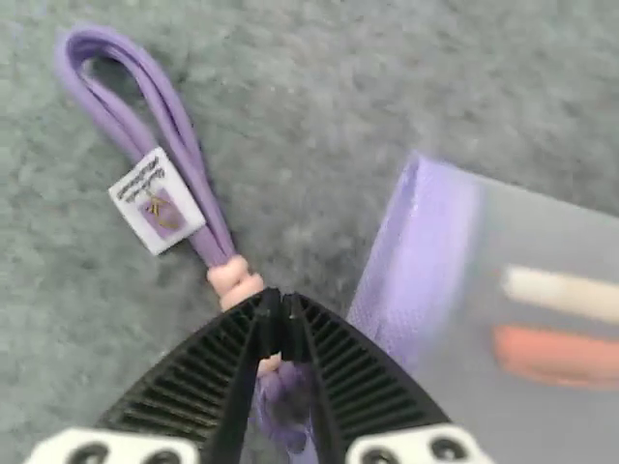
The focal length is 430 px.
> what depth is the point at x=428, y=408 at
[centimeters] A rough figure will do.
Around 8cm.
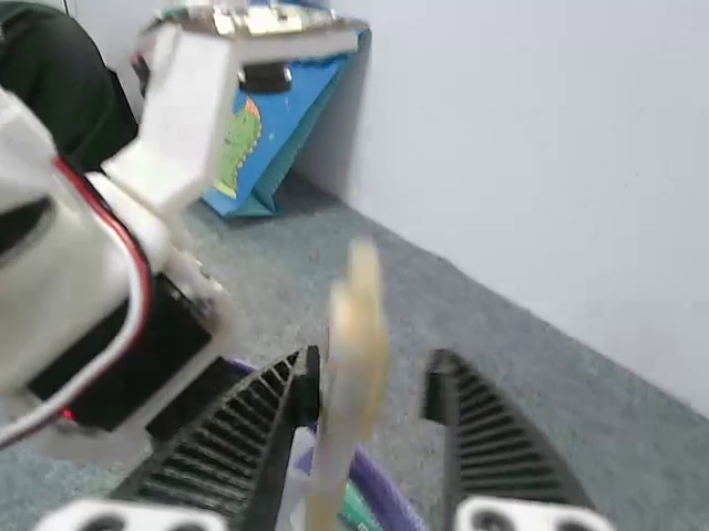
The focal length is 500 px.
> what depth is the point at x=610, y=465 at
[centimeters] A rough figure will do.
Around 37cm.
